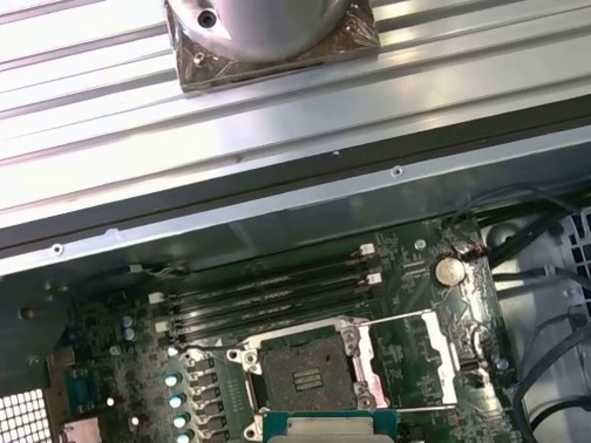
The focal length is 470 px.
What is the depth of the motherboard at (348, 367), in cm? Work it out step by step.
Actual size ≈ 31.2 cm
Edges: (62, 369), (514, 366)
Apparent size = √((514 − 62)² + (369 − 366)²) = 452 px
Depth = focal length × actual size / apparent size = 470 × 31.2 / 452 = 32.4 cm
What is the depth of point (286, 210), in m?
0.187
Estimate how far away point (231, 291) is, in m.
0.329
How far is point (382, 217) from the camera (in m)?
0.299
